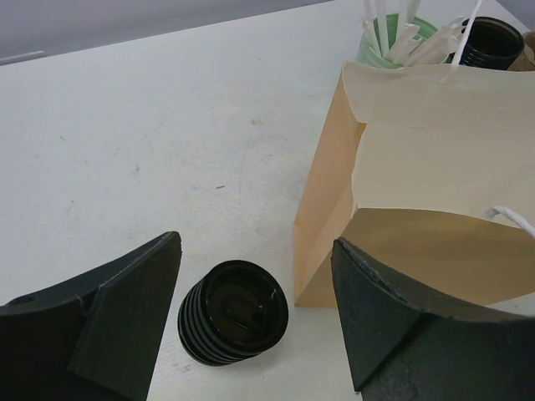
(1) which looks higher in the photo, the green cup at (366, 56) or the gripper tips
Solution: the green cup at (366, 56)
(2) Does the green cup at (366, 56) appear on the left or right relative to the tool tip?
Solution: right
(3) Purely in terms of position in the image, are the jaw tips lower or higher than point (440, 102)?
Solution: lower
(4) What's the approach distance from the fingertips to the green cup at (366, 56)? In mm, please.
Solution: 306 millimetres
